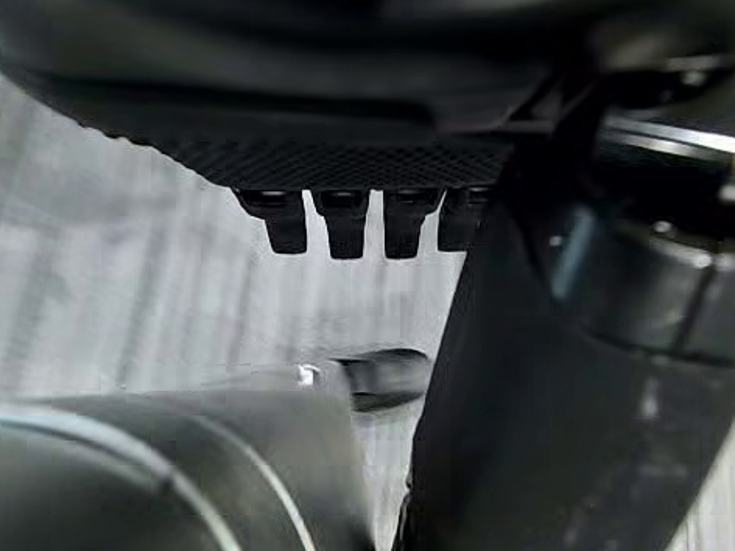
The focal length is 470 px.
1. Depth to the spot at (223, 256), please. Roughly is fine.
About 64cm.
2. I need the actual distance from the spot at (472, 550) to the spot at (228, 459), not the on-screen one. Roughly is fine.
Close to 4cm.
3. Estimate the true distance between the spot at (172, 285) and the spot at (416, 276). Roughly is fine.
Looks like 32cm.
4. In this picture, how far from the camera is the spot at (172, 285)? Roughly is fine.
62cm.
